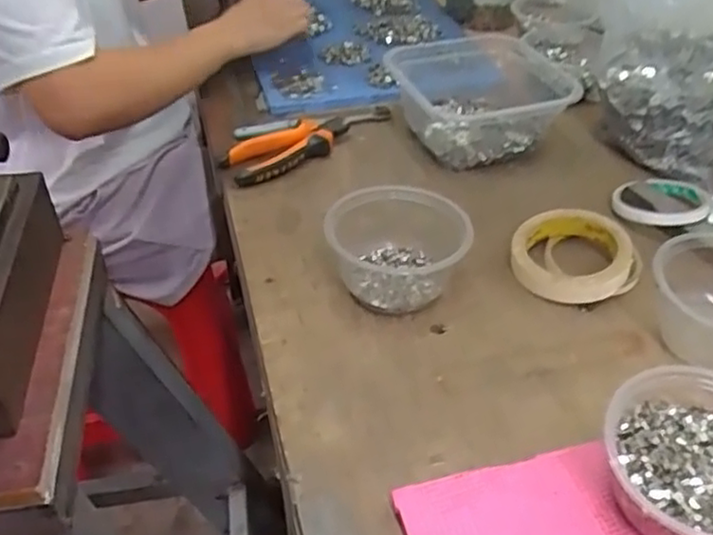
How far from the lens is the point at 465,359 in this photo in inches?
20.09

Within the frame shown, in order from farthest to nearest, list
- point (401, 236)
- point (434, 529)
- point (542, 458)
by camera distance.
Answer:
1. point (401, 236)
2. point (542, 458)
3. point (434, 529)

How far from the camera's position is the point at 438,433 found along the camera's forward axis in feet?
1.510

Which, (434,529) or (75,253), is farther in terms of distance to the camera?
(75,253)

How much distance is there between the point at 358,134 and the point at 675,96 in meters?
0.324

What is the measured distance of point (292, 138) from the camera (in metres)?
0.704

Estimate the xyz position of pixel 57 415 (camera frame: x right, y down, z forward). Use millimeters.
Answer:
(-229, 114, 523)

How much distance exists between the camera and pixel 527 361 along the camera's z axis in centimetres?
50.6

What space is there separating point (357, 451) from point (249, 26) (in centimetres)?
54.7

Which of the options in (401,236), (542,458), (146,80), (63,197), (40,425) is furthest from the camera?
(63,197)

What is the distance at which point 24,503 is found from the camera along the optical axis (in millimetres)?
476

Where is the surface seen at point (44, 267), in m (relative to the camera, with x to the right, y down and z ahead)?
(-0.258, 0.000, 0.565)

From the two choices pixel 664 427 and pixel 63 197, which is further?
pixel 63 197

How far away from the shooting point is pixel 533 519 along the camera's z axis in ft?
1.312

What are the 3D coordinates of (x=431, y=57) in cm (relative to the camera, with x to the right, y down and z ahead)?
(8.8, -24.5, 78.7)

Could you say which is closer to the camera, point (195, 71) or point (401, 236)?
point (401, 236)

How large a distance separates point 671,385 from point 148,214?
2.311ft

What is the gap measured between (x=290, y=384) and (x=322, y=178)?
25.0cm

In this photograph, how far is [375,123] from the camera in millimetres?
771

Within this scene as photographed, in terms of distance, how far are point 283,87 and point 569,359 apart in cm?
49.4

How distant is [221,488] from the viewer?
105.0 cm

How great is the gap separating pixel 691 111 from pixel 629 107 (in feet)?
0.190

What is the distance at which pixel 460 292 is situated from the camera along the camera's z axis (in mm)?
559
